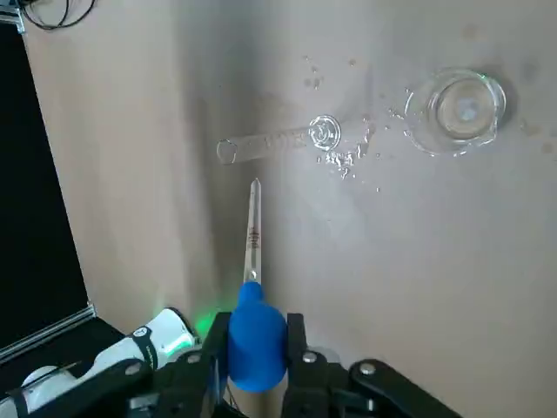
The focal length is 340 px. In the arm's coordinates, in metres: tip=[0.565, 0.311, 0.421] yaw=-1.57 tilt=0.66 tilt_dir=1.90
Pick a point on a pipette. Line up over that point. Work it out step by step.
Pipette: at (255, 336)
Going straight down, the gripper lands at: (450, 173)
Gap right in the image ≈ 0.013 m (measured in the arm's xy plane; from this camera angle, the point appears left of the landing spot)
Gap up in the image ≈ 0.014 m (measured in the arm's xy plane; from this camera angle, the point appears below the landing spot)
Image right, in the arm's axes = (cos(yaw), sin(yaw)) = (cos(-1.57), sin(-1.57)) = (0.001, -1.000)
Image up, in the arm's axes = (-sin(yaw), cos(yaw)) = (1.000, 0.001)
Move = gap right × image right + gap up × image up = 0.013 × (0.001, -1.000) + 0.014 × (1.000, 0.001) = (0.014, -0.013) m
Target = tip + move = (0.565, 0.311) + (0.014, -0.013) = (0.579, 0.298) m
Length of the move = √(0.014² + (-0.013)²) = 0.019 m
Already lined up (within 0.02 m)? 0.019 < 0.02, so yes
